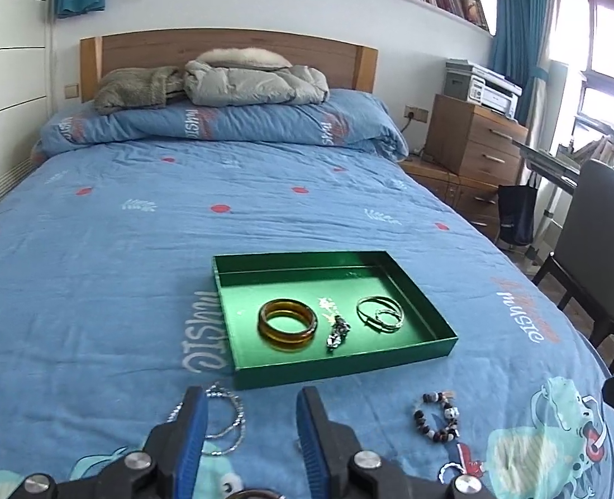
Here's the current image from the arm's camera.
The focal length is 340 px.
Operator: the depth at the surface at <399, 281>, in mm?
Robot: 550mm
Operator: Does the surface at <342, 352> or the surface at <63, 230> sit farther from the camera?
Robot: the surface at <63, 230>
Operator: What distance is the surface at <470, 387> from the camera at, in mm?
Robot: 388mm
